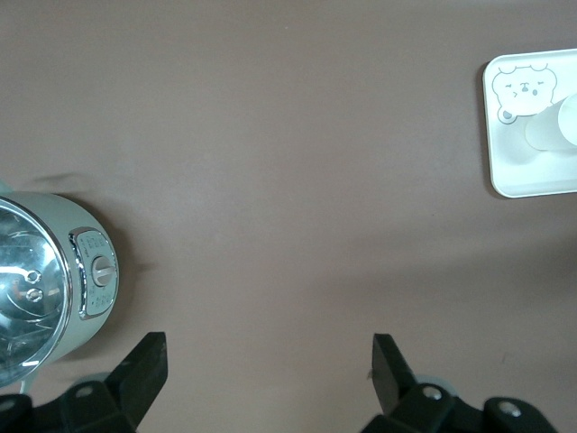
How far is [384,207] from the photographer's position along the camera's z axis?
1.804 ft

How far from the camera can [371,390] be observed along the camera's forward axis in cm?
55.6

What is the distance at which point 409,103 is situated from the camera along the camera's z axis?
54.7 centimetres

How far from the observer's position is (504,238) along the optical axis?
1.812 ft

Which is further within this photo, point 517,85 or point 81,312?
point 517,85

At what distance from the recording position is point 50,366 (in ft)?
1.808

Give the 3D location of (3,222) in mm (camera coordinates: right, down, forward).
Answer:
(-379, 3, 456)

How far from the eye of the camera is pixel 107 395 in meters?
0.109

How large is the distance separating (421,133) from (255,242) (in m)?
0.312

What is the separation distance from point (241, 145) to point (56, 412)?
0.478m

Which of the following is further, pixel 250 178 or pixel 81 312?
pixel 250 178

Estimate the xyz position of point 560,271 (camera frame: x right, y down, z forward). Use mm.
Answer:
(430, 83, 554)

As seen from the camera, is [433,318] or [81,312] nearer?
[81,312]

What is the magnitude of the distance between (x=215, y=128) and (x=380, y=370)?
48.1 cm

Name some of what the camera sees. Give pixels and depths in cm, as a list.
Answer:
- tray (532, 180): 54.8 cm

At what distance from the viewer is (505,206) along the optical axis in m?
0.551

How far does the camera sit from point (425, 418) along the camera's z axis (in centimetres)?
9.5

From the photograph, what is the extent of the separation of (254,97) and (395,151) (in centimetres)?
23.6
